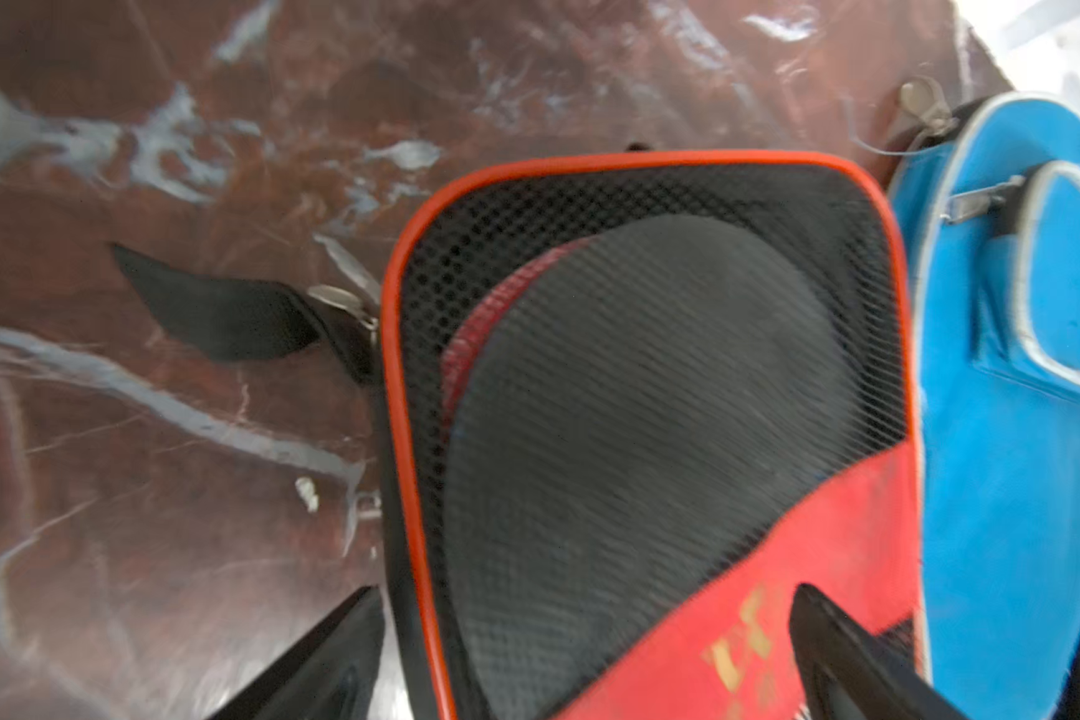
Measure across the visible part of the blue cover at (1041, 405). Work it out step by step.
True size ≈ 25.7 cm
Edges: (1018, 95), (1063, 683)
Apparent size = √((1063 − 1018)² + (683 − 95)²) = 590 px
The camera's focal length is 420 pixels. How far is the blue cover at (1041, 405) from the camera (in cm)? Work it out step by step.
Distance = focal length × true size / apparent size = 420 × 25.7 / 590 = 18.3 cm
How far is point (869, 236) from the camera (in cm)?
13.8
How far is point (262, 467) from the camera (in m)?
0.105
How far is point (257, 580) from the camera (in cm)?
10.6
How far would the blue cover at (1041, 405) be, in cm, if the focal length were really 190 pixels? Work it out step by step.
Distance = focal length × true size / apparent size = 190 × 25.7 / 590 = 8.3 cm
